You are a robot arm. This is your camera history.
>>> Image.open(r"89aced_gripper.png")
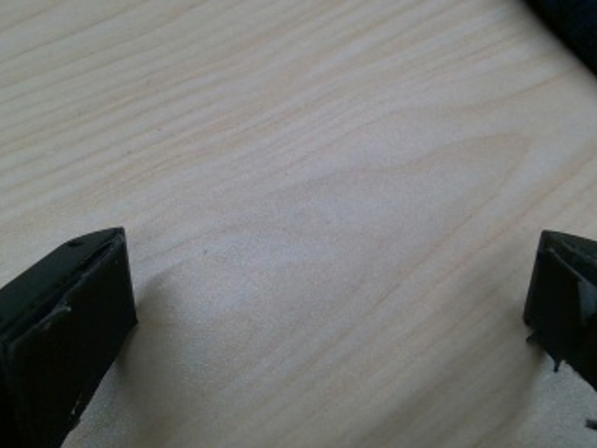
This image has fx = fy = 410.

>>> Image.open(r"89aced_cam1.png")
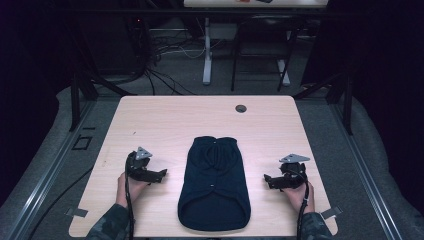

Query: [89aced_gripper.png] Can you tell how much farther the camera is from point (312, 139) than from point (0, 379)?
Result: About 0.075 m
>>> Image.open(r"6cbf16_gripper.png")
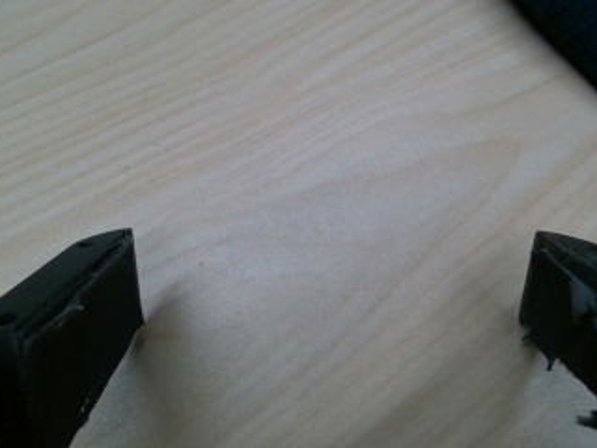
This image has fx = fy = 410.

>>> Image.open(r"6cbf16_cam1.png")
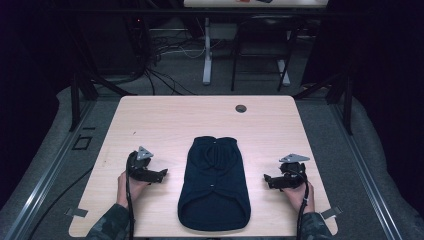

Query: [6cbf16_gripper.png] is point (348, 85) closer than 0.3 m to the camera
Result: Yes
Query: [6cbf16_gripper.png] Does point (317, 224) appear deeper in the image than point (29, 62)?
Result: No
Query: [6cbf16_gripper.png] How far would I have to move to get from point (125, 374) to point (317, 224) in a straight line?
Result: About 0.067 m
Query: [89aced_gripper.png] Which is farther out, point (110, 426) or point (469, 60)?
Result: Point (469, 60)
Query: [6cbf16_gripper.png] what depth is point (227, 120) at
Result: About 0.135 m
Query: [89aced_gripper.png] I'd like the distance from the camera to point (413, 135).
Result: About 0.132 m
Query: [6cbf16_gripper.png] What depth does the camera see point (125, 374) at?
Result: About 0.105 m
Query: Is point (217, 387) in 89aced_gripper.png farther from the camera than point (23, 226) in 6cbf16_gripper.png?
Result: No
